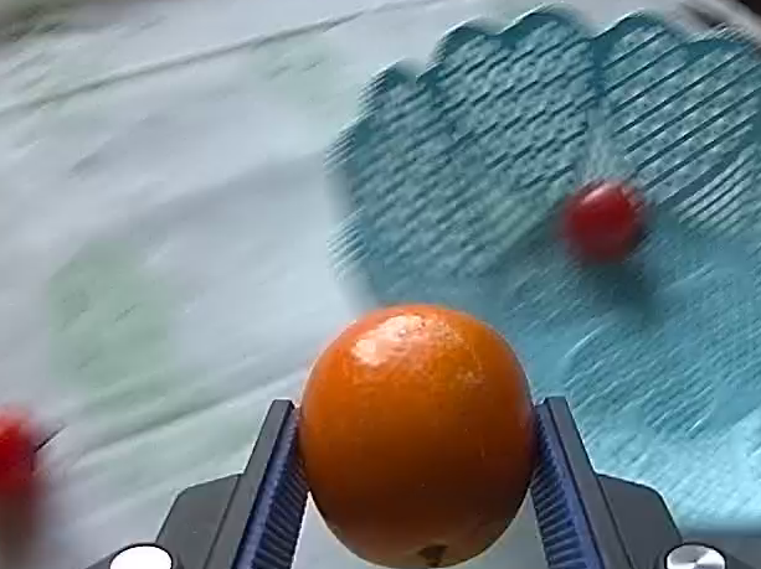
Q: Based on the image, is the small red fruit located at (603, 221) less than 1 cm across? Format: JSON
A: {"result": false}
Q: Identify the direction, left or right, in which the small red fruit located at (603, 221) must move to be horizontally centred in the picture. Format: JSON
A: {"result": "left"}
